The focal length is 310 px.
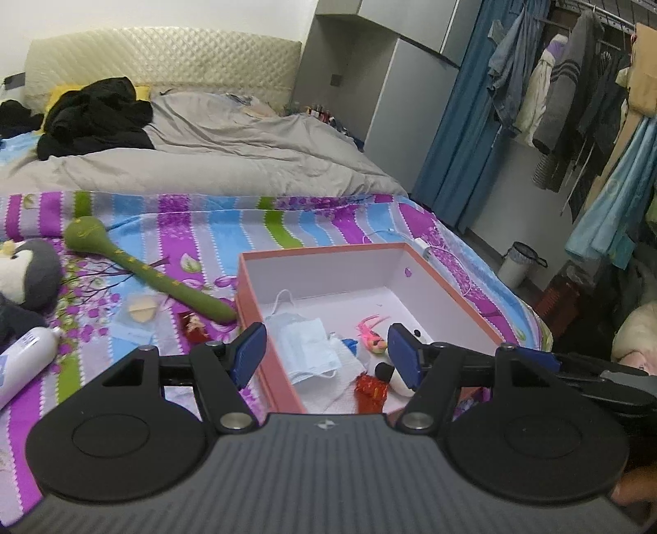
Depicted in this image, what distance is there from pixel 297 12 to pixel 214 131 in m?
1.38

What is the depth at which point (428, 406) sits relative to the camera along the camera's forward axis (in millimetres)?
65

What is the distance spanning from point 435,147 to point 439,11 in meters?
1.15

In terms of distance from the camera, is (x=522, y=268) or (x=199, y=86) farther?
(x=522, y=268)

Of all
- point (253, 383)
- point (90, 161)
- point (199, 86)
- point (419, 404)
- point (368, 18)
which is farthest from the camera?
point (199, 86)

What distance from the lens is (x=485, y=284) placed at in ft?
2.42

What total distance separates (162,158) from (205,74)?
121.1 centimetres

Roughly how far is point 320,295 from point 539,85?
1589 millimetres

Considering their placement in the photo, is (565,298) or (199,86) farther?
(199,86)

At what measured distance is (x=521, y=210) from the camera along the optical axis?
78.03 inches

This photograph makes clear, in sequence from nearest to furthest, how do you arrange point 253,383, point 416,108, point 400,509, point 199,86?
point 400,509 < point 253,383 < point 199,86 < point 416,108

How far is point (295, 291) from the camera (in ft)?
1.82

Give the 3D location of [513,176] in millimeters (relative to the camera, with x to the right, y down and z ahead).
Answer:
(1421, -617, 1979)

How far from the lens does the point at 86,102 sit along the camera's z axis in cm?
71.1

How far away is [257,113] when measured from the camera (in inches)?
46.87

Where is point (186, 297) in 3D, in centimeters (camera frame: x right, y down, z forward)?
(-23.6, 6.7, 47.4)

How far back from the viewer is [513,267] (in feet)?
6.18

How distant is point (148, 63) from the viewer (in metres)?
1.28

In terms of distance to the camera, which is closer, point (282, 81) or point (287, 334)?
point (287, 334)

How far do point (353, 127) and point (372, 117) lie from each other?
0.20 m

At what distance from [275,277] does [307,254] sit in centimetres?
6.7

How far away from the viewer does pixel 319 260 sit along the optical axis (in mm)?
535

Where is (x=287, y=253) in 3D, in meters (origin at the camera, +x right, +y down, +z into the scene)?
(-0.065, -0.006, 0.497)
